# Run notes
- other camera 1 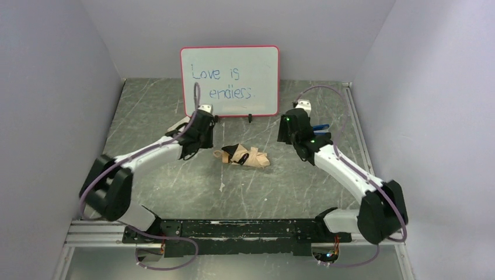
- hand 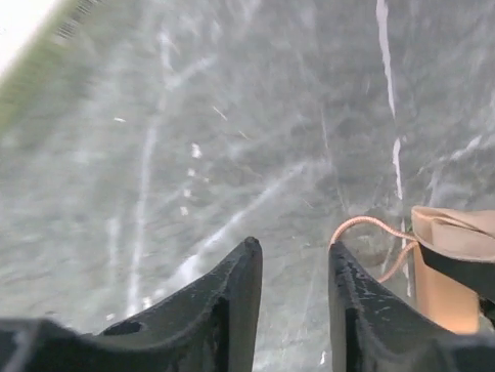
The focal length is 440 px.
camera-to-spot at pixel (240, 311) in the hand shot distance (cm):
9.6
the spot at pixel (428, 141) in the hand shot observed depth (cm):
21.7
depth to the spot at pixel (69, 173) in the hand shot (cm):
23.5
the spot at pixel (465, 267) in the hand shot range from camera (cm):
16.4
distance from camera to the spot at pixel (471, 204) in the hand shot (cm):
21.7
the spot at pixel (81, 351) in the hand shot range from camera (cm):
4.0
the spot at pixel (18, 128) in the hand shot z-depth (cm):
23.6
